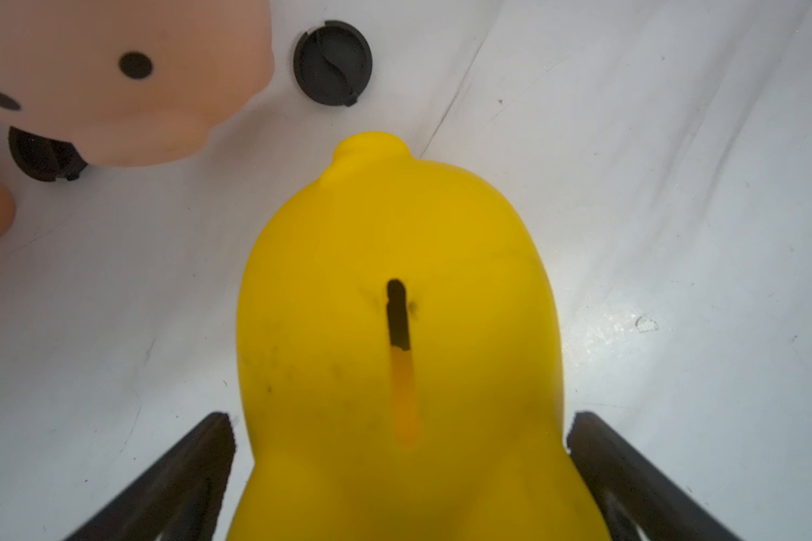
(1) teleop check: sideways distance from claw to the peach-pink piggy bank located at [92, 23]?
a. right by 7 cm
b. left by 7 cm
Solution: b. left by 7 cm
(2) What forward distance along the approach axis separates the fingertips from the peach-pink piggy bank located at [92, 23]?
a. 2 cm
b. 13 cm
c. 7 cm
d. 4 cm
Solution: d. 4 cm
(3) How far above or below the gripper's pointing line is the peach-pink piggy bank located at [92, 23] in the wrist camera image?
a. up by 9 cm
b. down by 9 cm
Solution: a. up by 9 cm
